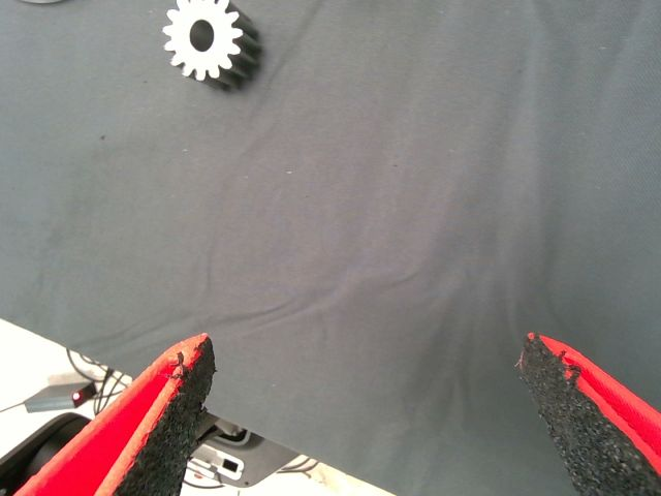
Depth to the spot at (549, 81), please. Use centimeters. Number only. 18.9
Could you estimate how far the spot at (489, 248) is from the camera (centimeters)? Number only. 20.9
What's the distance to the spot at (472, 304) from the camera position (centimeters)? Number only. 21.6
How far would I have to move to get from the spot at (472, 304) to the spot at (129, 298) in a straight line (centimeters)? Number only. 21.4
